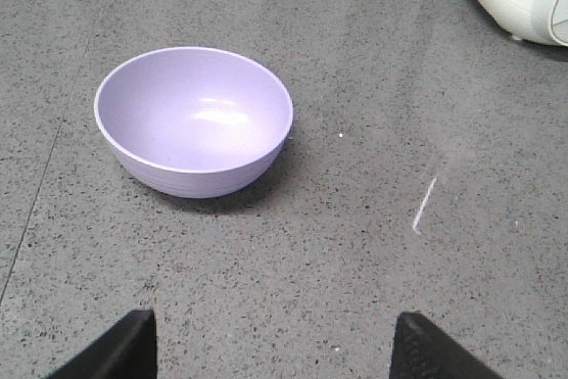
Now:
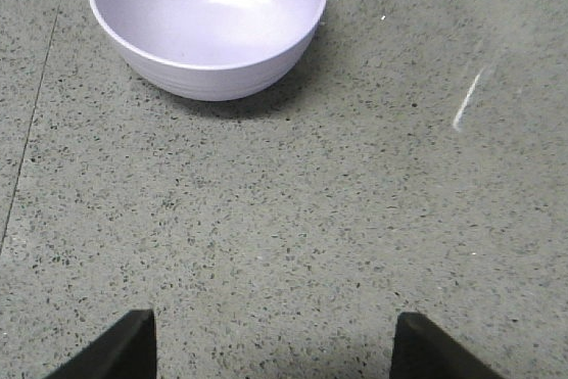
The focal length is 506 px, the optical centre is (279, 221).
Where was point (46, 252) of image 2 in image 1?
[34, 328]
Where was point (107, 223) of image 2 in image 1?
[93, 302]
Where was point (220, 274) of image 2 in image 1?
[192, 350]
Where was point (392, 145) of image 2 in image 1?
[348, 240]
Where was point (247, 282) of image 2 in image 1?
[217, 357]
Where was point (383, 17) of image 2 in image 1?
[341, 135]
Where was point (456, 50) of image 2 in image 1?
[402, 163]
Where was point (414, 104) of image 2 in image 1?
[366, 206]
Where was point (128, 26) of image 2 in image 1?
[124, 135]
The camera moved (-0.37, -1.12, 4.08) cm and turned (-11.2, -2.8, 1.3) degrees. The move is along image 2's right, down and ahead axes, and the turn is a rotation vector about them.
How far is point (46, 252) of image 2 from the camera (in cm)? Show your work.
Same point in image 1: (34, 328)
Lens distortion: small
Corrected for the turn = (34, 328) rotated by (11.2, 2.8, -1.3) degrees = (70, 231)
Shift in x = 70 - 46 = 24 px
Pixels from centre = 70 - 279 = -209 px
Depth = (focal length * move right - pixels from centre * move ahead) / shift = (506 * (-0.37) - (-209) * 4.08) / 24 = (-187.22 - (-852.72)) / 24 = 665.5 / 24 = 27.7 cm
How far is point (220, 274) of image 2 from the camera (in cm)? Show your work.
Same point in image 1: (192, 350)
Lens distortion: small
Corrected for the turn = (192, 350) rotated by (11.2, 2.8, -1.3) degrees = (221, 249)
Shift in y = 249 - 274 = -25 px
Pixels from centre = 249 - 221 = 28 px
Depth = (focal length * move down - pixels from centre * move ahead) / shift = (506 * (-1.12) - 28 * 4.08) / (-25) = (-566.72 - 114.24) / (-25) = -680.96 / (-25) = 27.2 cm
